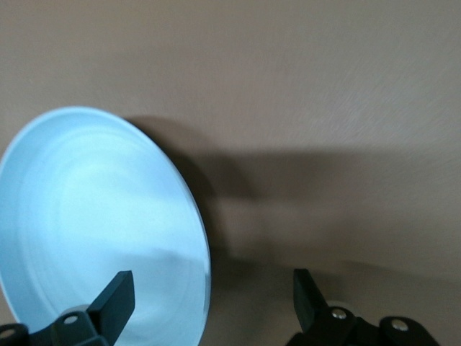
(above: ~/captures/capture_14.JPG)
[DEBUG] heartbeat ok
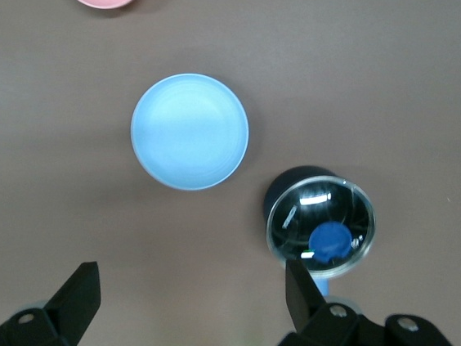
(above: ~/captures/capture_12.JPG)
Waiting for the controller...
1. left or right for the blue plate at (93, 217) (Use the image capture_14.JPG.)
Left.
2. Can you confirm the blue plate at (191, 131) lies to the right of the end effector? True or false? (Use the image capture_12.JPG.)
False.
